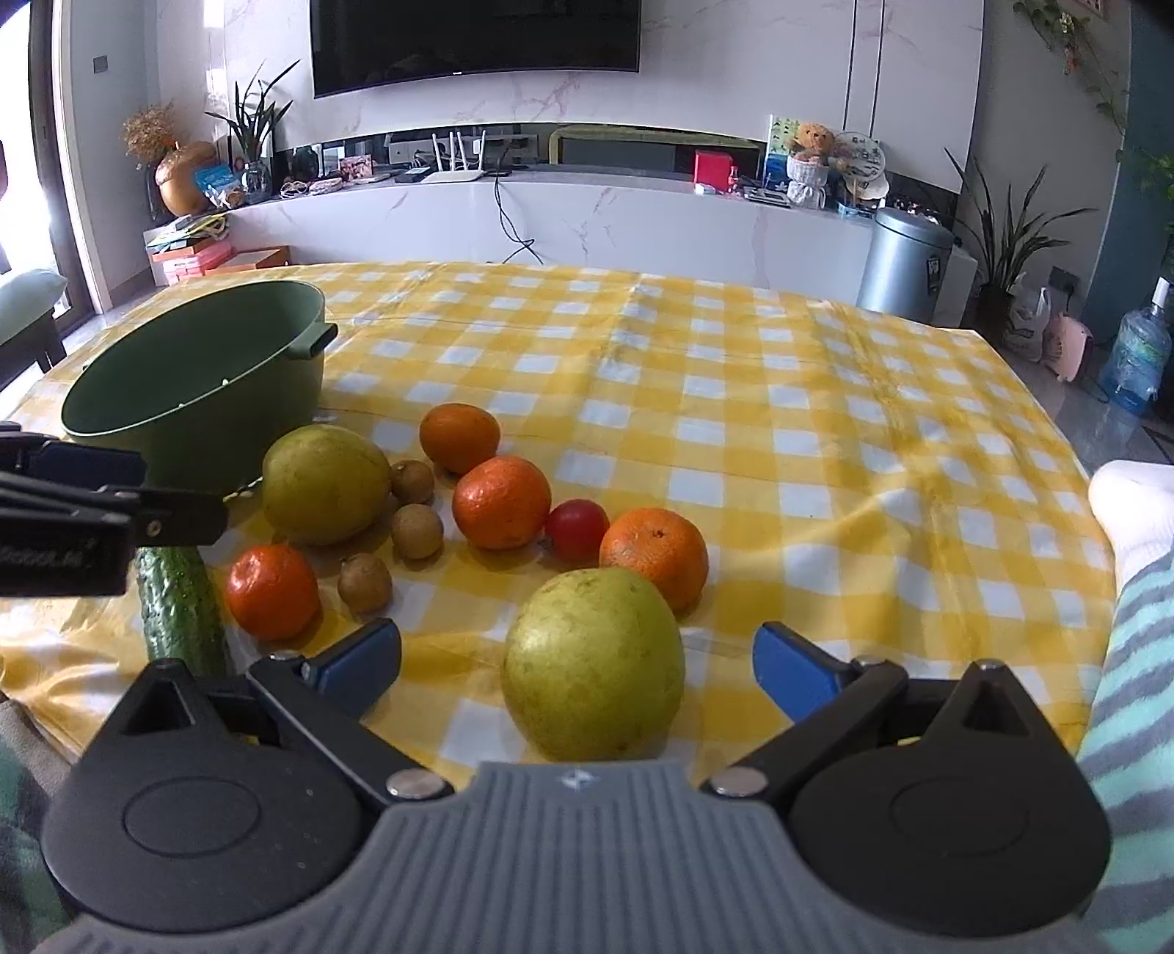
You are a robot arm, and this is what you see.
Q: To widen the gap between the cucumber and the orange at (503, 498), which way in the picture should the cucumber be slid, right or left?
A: Left.
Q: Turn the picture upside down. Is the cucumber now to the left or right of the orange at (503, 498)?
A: Right.
